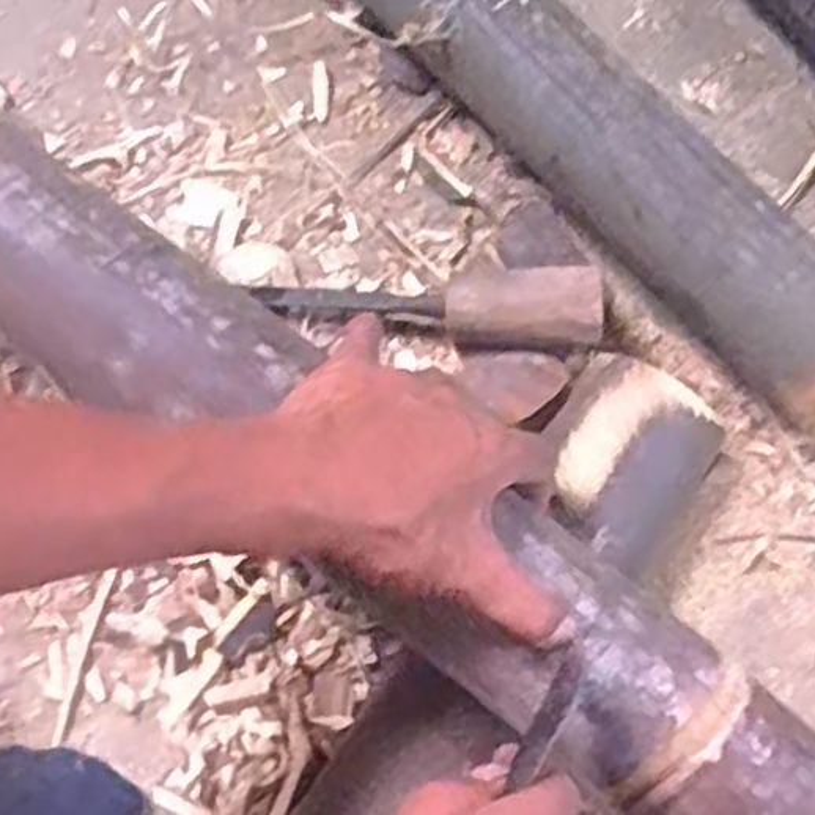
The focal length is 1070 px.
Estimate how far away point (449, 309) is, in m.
0.541
